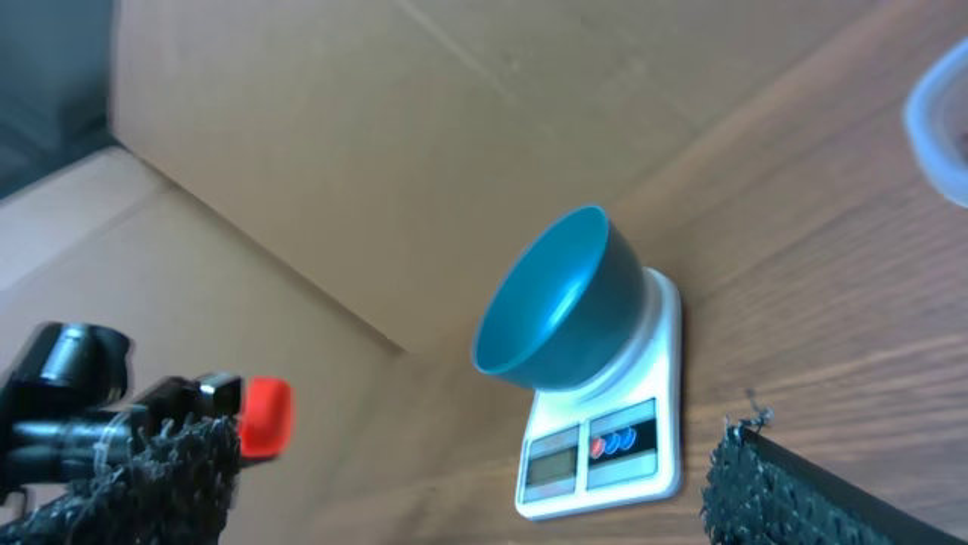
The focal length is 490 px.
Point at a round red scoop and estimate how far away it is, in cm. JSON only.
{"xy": [266, 415], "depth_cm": 38.5}
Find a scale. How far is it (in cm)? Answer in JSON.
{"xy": [599, 447], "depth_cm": 35.3}
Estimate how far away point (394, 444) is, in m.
0.795
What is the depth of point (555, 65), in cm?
57.9
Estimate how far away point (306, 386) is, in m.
1.051
